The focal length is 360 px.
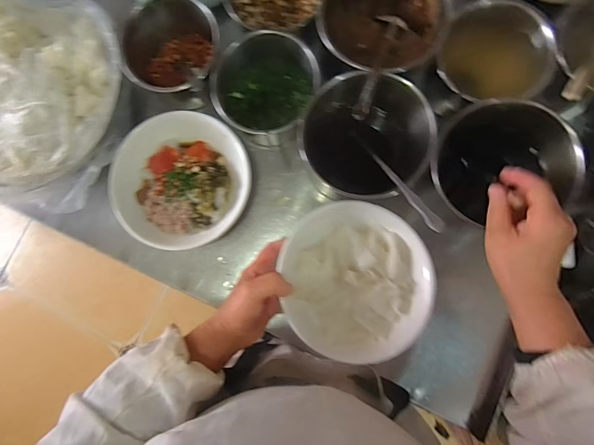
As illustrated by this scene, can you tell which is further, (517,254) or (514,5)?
(514,5)

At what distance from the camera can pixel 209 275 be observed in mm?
522

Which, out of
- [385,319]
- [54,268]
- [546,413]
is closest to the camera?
[546,413]

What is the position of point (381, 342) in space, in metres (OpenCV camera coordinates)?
(0.088, 0.128, 0.393)

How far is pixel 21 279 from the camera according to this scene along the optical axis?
1295 millimetres

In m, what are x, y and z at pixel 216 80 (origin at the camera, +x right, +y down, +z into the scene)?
(-0.106, -0.186, 0.455)

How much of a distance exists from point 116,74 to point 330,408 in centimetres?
46.8

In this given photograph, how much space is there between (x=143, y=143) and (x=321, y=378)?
39.3 cm

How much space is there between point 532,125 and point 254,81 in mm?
359

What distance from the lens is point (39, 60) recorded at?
0.45m

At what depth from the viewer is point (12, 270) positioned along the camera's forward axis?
1284mm

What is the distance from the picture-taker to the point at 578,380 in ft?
0.97

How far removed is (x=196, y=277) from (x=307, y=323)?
0.21 m

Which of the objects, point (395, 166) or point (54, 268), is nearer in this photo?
point (395, 166)

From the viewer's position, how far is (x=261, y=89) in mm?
525

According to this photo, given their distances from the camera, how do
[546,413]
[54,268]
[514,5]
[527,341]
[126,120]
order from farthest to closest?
[54,268], [126,120], [514,5], [527,341], [546,413]

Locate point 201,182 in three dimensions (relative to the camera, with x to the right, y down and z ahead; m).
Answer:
(-0.131, -0.054, 0.473)

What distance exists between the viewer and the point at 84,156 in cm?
45.2

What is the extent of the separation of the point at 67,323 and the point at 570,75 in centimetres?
168.6

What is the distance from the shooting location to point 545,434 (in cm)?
31.3

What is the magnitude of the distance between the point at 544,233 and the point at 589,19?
31.6 centimetres

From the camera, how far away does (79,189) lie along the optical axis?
1.509 ft

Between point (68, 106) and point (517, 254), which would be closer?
point (517, 254)
